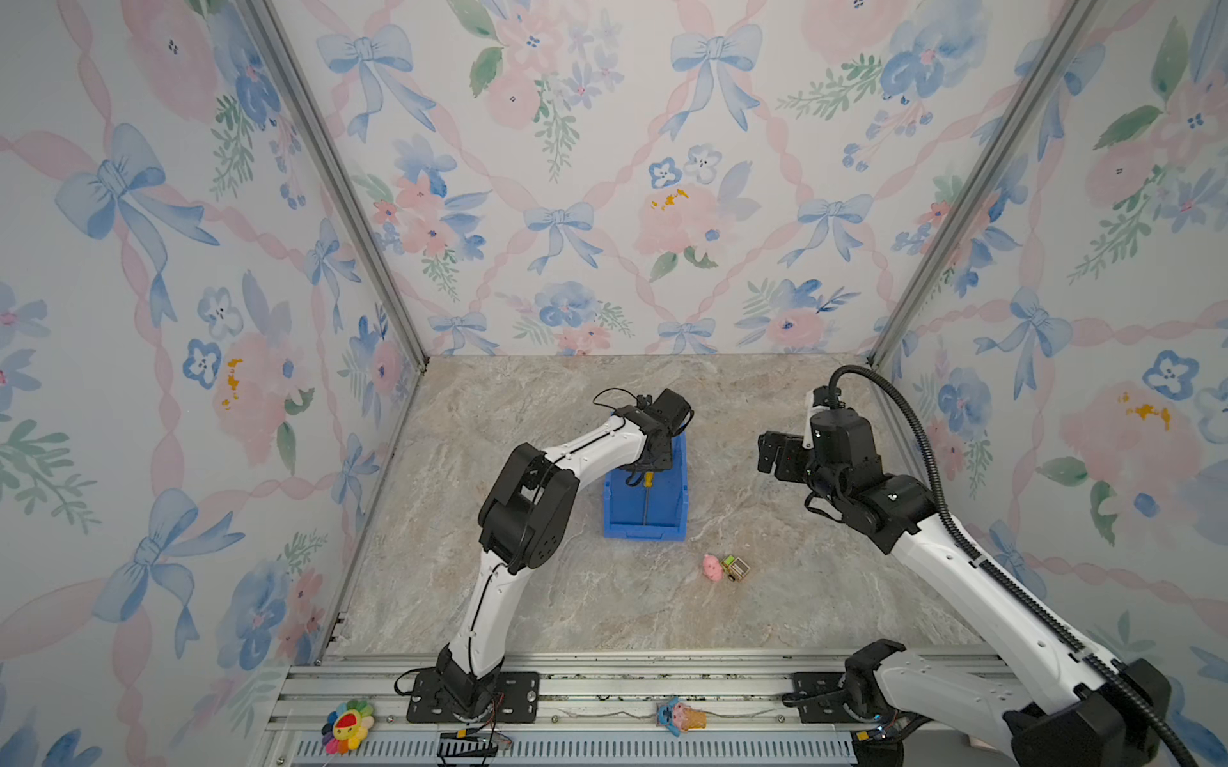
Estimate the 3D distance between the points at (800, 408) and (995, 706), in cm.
70.8
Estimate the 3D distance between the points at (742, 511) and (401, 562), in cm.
66.7
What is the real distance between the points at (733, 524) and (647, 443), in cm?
33.9
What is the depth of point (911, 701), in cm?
60.0
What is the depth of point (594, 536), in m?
0.927
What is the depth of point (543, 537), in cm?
54.7
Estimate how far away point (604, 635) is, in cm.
82.1
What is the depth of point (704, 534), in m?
0.935
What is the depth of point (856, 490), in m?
0.574
